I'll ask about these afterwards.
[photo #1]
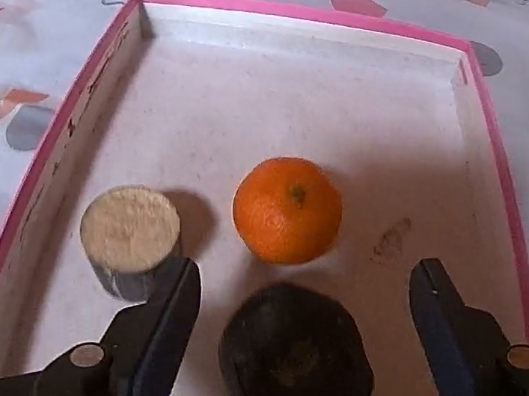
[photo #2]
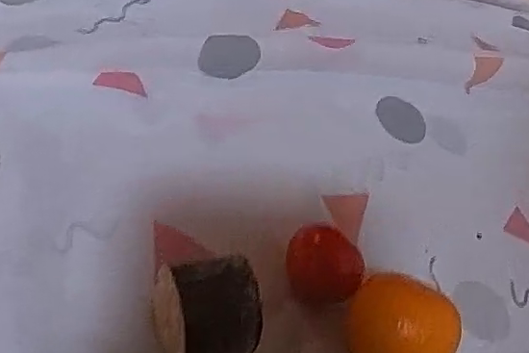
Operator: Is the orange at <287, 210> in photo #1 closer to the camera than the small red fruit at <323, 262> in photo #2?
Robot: yes
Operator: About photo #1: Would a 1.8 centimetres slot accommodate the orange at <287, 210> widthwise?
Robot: no
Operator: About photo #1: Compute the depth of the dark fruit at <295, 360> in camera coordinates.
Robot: about 12.5 centimetres
